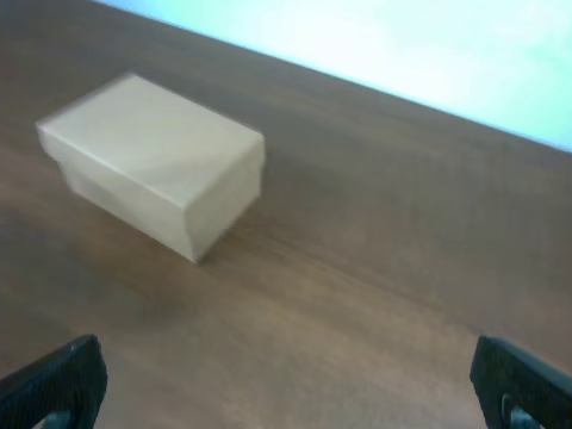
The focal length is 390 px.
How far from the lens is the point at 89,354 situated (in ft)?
0.291

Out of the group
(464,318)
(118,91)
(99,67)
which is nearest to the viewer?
(464,318)

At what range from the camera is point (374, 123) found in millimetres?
645

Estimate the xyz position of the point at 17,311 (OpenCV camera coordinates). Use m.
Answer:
(-0.266, 0.096, 0.384)

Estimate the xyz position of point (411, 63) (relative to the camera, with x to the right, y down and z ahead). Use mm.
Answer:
(218, -262, 663)

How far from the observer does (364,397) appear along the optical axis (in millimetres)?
362

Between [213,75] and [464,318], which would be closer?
[464,318]

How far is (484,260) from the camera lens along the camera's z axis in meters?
0.481

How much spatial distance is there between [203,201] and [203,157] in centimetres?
5.0

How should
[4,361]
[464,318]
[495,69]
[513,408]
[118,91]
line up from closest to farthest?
1. [513,408]
2. [4,361]
3. [464,318]
4. [118,91]
5. [495,69]

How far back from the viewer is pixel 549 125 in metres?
0.639

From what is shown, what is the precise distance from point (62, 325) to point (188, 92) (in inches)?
16.50

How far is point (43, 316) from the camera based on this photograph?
0.383 meters

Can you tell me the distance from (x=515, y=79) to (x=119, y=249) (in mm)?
640

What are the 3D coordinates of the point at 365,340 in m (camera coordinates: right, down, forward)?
(0.082, 0.130, 0.398)

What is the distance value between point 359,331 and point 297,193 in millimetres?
203

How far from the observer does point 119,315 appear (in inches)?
15.39

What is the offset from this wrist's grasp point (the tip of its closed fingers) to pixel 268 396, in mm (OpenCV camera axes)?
(-17, 133, 261)

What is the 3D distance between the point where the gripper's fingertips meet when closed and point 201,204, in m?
0.302

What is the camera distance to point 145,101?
453mm

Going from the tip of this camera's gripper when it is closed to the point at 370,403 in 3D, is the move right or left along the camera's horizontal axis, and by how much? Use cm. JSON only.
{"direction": "right", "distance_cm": 7.7}

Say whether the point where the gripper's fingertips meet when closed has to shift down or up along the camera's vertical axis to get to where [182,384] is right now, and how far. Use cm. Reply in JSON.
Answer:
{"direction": "down", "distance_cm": 12.1}

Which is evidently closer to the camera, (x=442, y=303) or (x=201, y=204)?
(x=201, y=204)

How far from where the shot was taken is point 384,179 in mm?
559

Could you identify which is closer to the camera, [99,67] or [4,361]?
[4,361]

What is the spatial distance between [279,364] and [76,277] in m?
0.234

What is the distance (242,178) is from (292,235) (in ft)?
0.313
